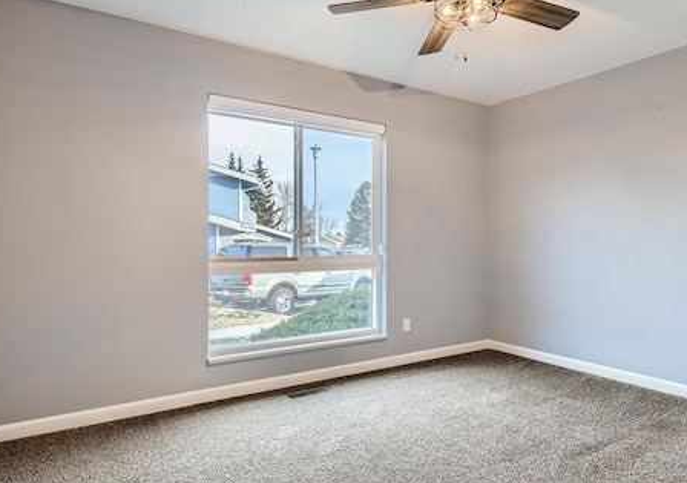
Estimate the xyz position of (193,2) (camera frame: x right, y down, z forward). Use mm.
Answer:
(-857, -1367, 2608)

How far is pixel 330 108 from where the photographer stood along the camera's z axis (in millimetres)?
3564

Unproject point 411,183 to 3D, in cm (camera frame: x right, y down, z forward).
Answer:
(61, -52, 399)

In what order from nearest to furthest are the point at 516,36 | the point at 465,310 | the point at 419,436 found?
the point at 419,436 < the point at 516,36 < the point at 465,310

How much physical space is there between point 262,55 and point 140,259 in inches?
65.8

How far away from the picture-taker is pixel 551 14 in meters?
2.23

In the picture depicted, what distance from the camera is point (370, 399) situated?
9.99 ft

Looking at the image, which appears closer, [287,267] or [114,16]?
[114,16]

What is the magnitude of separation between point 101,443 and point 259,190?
6.18 ft

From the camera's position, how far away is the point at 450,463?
2150mm

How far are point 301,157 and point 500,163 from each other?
205 centimetres

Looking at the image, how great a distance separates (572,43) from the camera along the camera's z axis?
3.09 metres

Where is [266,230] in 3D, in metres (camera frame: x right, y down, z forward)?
(-0.58, -0.08, 3.36)

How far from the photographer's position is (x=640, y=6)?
102 inches

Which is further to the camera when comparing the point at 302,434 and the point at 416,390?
the point at 416,390

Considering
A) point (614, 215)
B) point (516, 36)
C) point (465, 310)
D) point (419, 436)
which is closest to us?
point (419, 436)

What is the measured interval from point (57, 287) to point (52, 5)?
1.61m

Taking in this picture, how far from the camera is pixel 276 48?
3.20 metres

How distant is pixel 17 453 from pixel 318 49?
3.02 meters

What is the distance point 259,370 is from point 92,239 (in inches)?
55.5

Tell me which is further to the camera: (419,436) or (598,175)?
(598,175)

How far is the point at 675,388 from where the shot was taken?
310cm

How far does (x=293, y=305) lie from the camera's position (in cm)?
348
